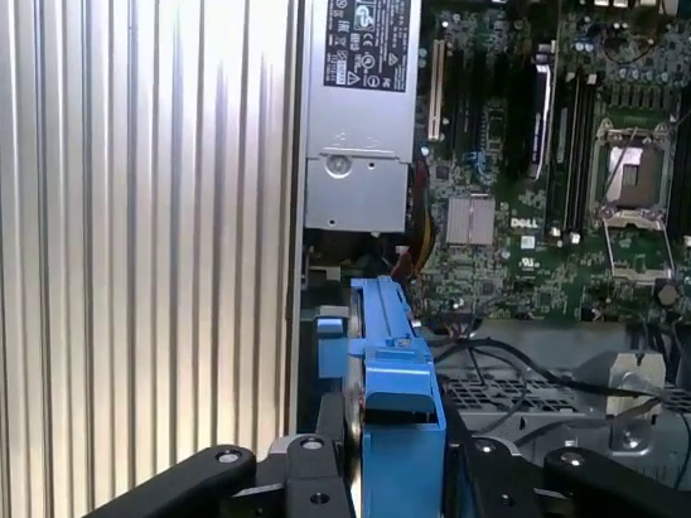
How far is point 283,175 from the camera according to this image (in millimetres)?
478

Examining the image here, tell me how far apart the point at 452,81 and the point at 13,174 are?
409 mm

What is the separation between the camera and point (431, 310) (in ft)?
1.546

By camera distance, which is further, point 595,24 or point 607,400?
point 595,24

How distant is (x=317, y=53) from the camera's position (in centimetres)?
30.1

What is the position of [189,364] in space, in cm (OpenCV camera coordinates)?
(-15.2, 10.4, 48.7)

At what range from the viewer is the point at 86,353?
479 millimetres

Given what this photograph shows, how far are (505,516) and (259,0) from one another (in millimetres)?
483

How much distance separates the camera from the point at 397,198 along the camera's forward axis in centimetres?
31.4

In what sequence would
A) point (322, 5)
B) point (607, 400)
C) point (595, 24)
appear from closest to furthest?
point (322, 5)
point (607, 400)
point (595, 24)

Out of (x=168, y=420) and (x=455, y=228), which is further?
(x=168, y=420)

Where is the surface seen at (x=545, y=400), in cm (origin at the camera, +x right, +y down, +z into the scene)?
(17.6, 12.4, 43.1)

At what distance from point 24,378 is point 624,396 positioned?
0.548 metres

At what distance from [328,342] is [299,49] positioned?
18.3 cm

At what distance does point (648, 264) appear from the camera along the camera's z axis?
482 mm

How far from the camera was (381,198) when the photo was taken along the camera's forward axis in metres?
0.313

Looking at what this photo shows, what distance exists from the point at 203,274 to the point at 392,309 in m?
0.333

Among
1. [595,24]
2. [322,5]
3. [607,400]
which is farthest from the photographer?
[595,24]

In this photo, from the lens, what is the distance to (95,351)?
477 millimetres

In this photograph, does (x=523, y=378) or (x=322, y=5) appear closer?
(x=322, y=5)

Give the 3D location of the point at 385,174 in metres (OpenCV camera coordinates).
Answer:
(0.025, -0.052, 0.312)

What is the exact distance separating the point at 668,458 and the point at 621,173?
0.846 ft

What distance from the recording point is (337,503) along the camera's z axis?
90 mm
